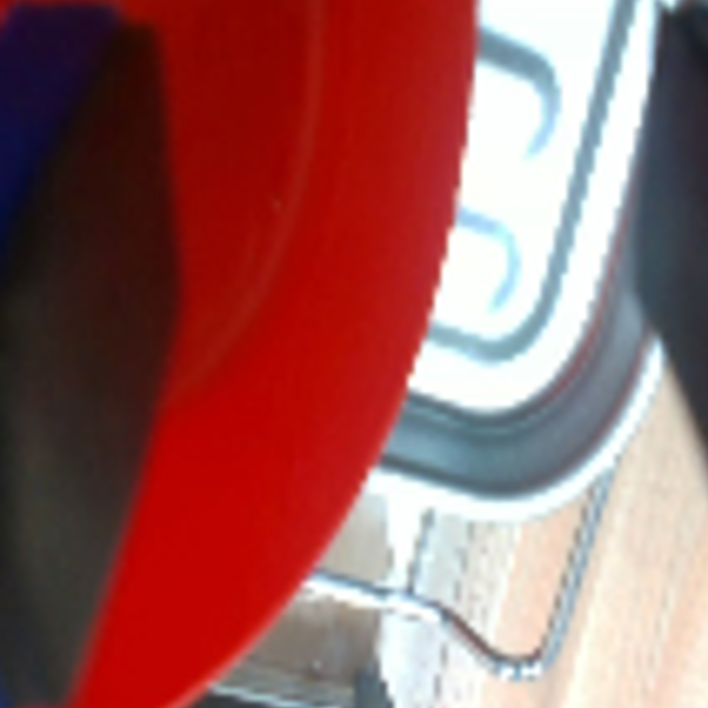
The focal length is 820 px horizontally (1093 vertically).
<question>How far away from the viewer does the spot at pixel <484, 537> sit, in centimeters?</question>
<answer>28.2</answer>
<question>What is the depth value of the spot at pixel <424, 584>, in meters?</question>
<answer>0.268</answer>
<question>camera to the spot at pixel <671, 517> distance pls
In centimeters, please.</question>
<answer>29.2</answer>
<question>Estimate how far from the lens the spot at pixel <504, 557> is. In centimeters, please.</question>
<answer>28.5</answer>
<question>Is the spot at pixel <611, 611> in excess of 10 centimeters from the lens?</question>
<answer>yep</answer>
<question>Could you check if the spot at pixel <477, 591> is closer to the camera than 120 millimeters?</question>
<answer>nope</answer>
